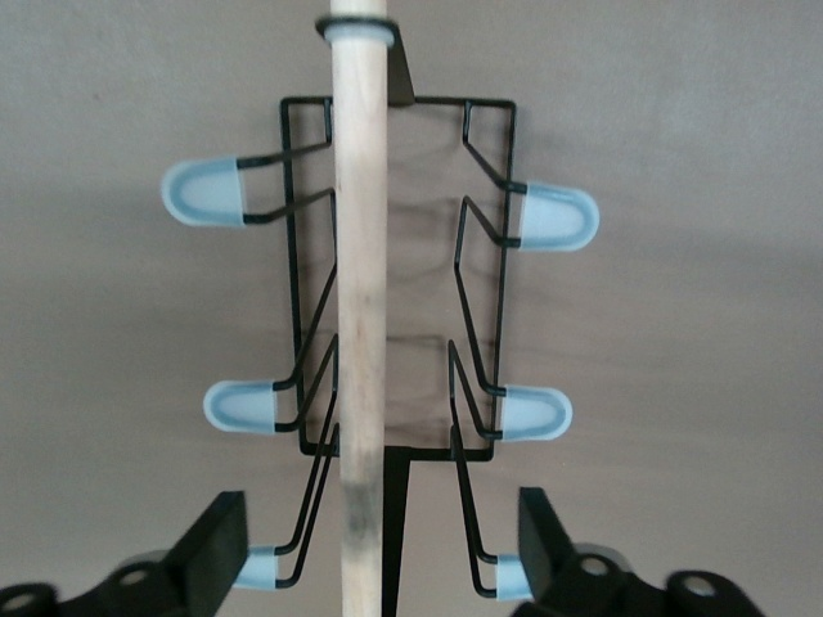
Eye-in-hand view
Before approaching the grey-tipped pegs seen at column 201, row 192, the arm must first move 5.3 centimeters left and 9.9 centimeters up.
The grey-tipped pegs seen at column 201, row 192 has a depth from the camera of 14.6 centimeters.
In my own camera frame, to point at the light wooden rod handle seen at column 361, row 323 I have to go up.
Measured left/right from the fingertips, the light wooden rod handle seen at column 361, row 323 sits 0.4 centimeters left.
